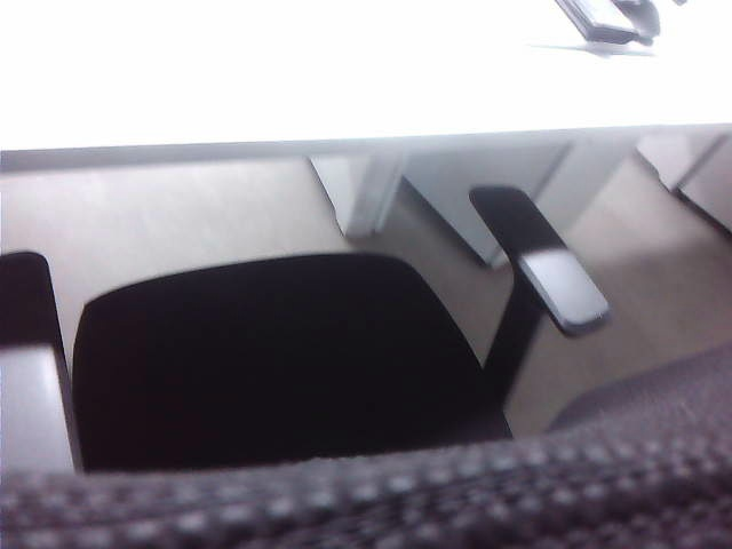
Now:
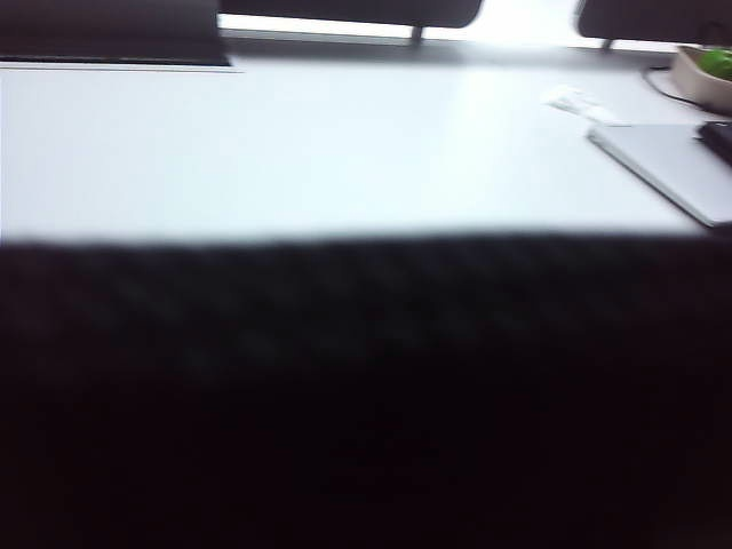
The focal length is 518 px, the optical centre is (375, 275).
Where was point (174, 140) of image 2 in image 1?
out of view
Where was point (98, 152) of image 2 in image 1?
out of view
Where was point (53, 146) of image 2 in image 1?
out of view
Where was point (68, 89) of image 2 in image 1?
out of view
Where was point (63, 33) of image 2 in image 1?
out of view
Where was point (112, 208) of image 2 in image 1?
out of view
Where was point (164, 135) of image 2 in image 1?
out of view
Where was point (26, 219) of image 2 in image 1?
out of view
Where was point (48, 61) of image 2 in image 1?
out of view
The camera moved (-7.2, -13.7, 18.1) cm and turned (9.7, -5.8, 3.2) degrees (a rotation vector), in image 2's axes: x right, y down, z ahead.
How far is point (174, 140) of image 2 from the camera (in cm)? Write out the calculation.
In image 1: out of view, so can't triangulate
Estimated depth: about 47.7 cm
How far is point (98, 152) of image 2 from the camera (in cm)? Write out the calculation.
In image 1: out of view, so can't triangulate
Estimated depth: about 44.0 cm
